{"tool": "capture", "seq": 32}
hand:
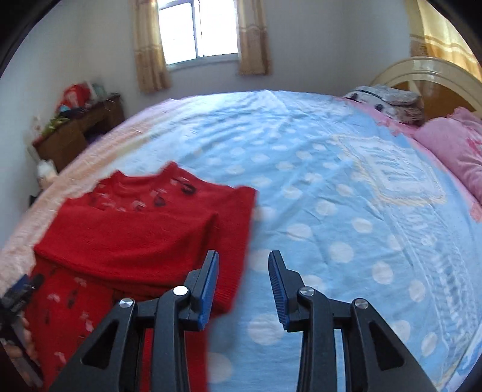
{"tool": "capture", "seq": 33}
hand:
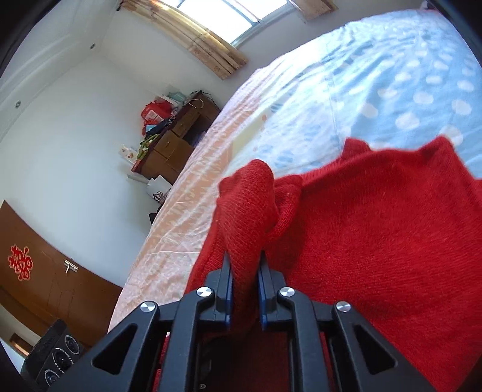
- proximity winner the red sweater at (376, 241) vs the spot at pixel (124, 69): the red sweater at (376, 241)
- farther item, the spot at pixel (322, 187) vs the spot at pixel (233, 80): the spot at pixel (233, 80)
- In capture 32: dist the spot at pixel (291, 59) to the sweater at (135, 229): 2013 millimetres
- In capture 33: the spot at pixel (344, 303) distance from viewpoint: 66 millimetres
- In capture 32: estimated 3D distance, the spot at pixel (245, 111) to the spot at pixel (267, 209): 509 millimetres
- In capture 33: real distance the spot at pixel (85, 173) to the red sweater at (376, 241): 2069 millimetres
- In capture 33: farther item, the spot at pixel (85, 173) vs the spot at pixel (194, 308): the spot at pixel (85, 173)
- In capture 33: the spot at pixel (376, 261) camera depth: 88 millimetres
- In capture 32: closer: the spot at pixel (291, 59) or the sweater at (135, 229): the sweater at (135, 229)
